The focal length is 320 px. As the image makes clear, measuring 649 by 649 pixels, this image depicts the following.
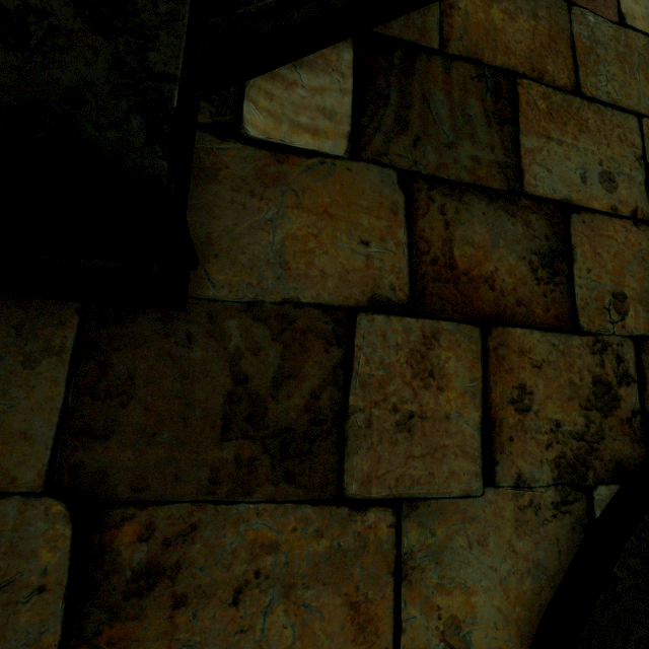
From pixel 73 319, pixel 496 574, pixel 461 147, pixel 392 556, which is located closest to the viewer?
pixel 73 319

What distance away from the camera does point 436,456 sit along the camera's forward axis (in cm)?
125

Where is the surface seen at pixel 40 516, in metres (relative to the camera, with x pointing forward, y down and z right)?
(0.92, 0.54, -0.80)

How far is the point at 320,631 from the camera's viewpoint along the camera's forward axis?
1048 mm

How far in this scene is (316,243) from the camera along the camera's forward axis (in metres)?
1.27

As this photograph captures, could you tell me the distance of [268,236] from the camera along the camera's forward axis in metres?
1.22

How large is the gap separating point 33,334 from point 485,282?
1672 mm

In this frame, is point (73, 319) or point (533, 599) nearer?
point (73, 319)

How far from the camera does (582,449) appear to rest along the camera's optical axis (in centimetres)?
142

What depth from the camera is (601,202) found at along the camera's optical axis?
5.64 ft

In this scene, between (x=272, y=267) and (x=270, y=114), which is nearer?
(x=272, y=267)

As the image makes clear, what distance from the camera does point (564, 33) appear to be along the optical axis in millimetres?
1872

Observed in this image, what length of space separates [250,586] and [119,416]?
0.67m

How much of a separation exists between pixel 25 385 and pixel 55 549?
0.47 metres

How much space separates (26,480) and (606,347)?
2.32m

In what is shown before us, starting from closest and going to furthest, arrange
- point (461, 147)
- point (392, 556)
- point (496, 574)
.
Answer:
point (392, 556) < point (496, 574) < point (461, 147)

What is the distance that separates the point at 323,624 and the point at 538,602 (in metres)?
0.86

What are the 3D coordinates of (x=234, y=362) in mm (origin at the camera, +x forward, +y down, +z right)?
(1116, 131, -309)

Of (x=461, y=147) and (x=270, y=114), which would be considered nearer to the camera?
(x=270, y=114)

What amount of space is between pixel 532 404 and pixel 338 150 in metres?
1.36

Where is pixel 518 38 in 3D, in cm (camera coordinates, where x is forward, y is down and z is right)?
(177, -156, 106)

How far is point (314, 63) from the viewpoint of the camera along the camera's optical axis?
1.40 m

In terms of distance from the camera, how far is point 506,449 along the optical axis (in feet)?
4.36
